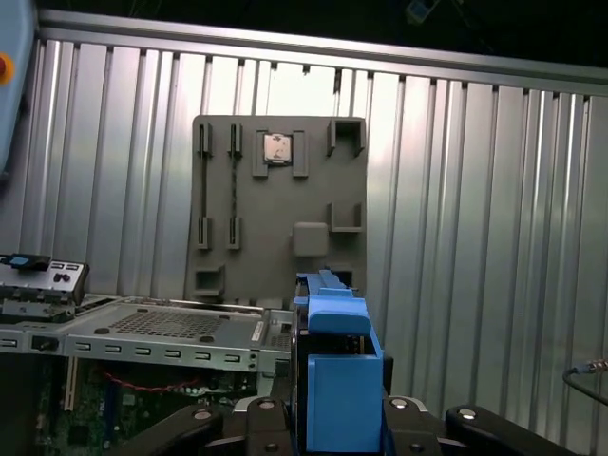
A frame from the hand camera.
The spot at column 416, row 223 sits 46.3 centimeters from the camera.
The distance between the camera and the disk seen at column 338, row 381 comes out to 10.6 centimeters.
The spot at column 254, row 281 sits 44.4 centimeters from the camera.
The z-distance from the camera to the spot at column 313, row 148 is 44.9 centimeters.
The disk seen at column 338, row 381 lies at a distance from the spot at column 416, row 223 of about 38.4 centimeters.
